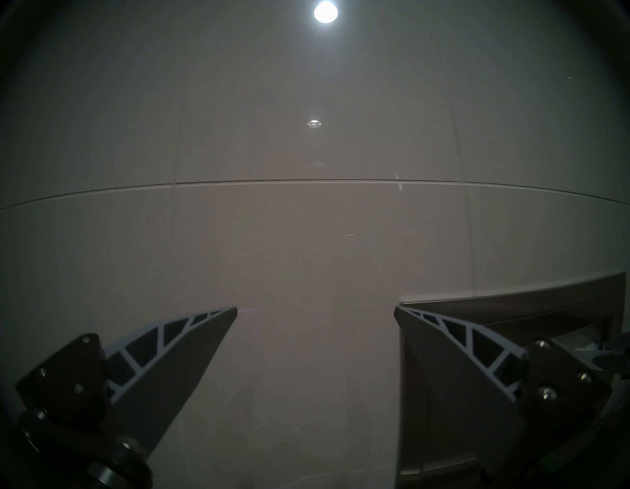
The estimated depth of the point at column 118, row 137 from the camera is 223 millimetres.
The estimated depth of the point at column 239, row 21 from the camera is 243 millimetres.
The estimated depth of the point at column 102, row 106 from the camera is 225 millimetres.
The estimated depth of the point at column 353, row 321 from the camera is 221 millimetres.
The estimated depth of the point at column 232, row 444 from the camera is 204 millimetres.
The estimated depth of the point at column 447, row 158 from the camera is 241 millimetres.
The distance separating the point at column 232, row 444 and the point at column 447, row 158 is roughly 364 millimetres.
